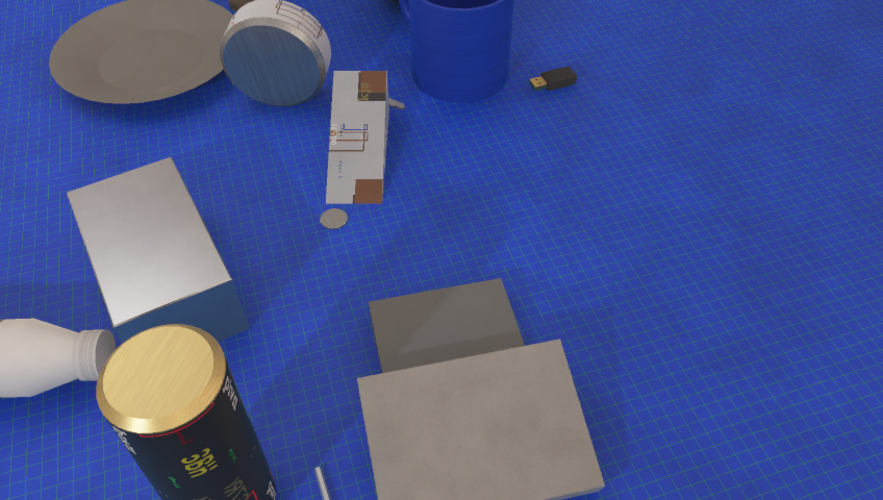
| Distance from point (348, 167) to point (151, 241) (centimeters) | 16.2 |
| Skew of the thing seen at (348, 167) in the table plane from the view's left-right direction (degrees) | 90 |
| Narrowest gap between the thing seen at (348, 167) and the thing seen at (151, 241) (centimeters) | 8.9 |
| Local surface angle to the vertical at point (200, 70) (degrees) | 68 |
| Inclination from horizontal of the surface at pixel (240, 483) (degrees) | 90 |
